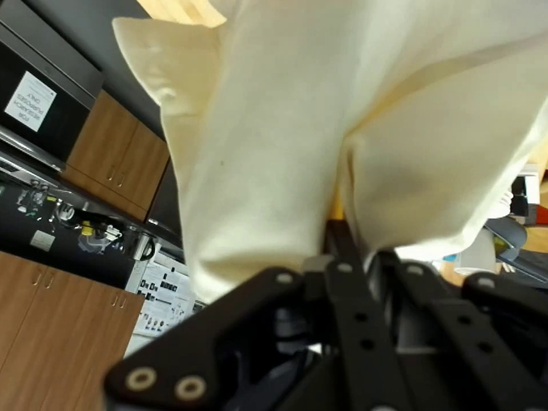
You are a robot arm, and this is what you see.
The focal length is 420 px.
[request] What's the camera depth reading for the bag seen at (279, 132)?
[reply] approx. 15.6 cm
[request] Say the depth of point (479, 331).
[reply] approx. 9.2 cm
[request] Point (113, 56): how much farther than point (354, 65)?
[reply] approx. 295.0 cm
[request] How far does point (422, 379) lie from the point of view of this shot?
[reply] approx. 8.6 cm
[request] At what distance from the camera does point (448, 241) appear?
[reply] approx. 15.2 cm
